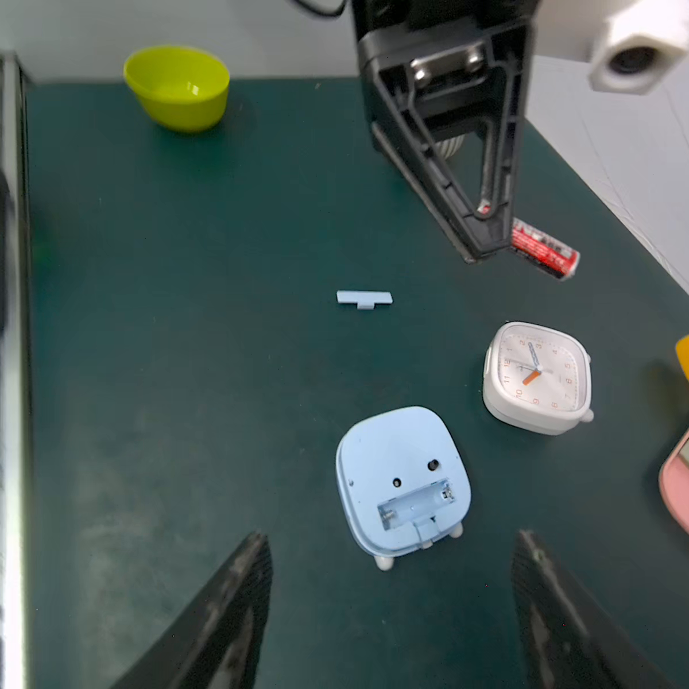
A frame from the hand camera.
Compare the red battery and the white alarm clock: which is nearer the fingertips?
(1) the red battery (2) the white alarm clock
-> (1) the red battery
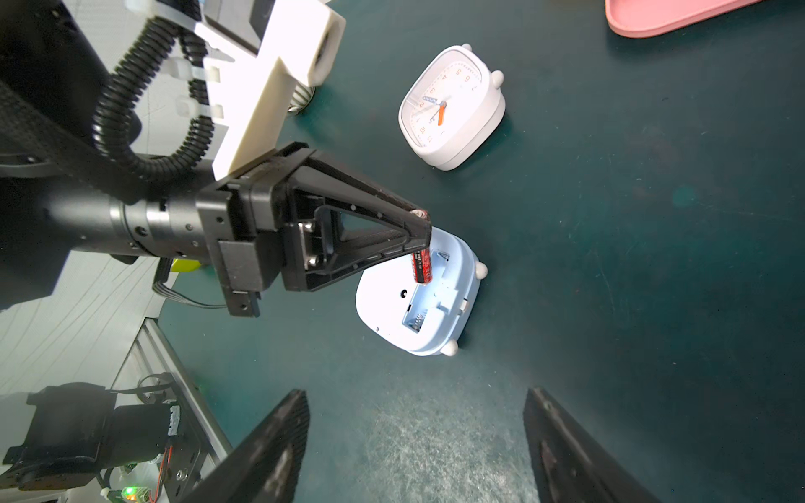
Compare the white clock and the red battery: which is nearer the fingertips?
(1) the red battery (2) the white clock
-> (1) the red battery
